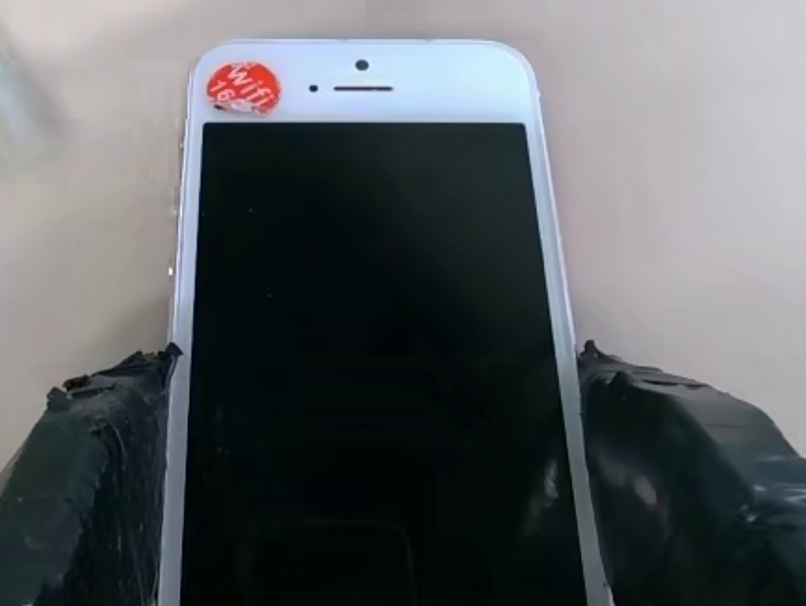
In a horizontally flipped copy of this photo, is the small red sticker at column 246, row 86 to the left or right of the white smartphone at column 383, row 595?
right

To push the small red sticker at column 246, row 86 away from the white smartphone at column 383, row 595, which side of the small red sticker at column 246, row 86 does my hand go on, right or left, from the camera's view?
right

